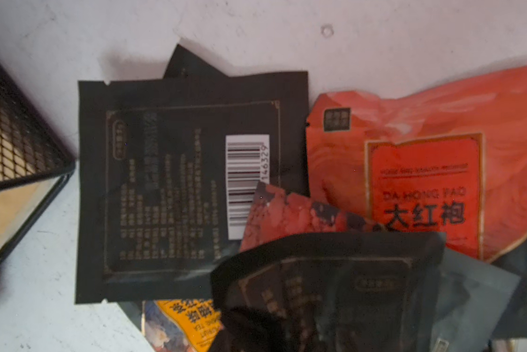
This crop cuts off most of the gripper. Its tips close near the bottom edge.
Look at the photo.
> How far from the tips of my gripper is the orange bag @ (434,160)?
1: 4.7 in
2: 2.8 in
2: 2.8 in
